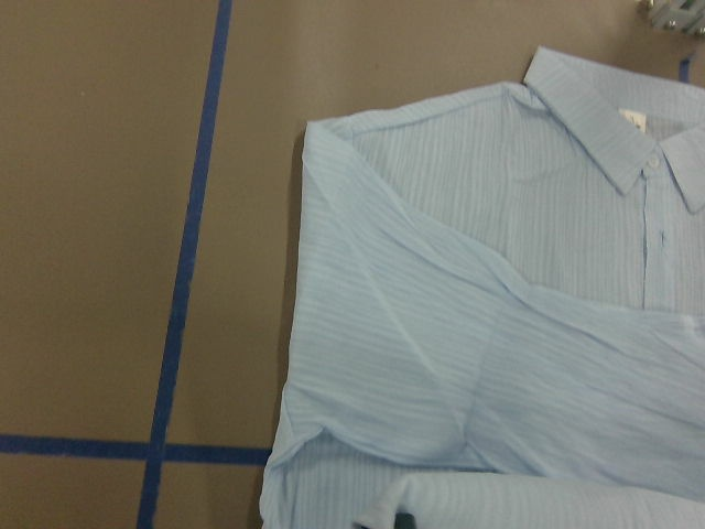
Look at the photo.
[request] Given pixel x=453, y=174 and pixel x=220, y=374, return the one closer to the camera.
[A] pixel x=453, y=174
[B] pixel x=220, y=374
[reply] B
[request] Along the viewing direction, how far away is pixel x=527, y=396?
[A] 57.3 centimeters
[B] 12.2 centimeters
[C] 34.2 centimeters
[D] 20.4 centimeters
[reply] C
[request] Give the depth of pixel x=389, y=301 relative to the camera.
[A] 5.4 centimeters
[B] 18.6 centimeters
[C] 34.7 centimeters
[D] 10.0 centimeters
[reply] C
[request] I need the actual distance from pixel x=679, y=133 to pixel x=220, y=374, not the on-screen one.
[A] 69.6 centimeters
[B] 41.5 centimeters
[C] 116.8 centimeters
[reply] B
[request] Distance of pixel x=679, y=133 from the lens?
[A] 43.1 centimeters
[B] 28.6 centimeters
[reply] A
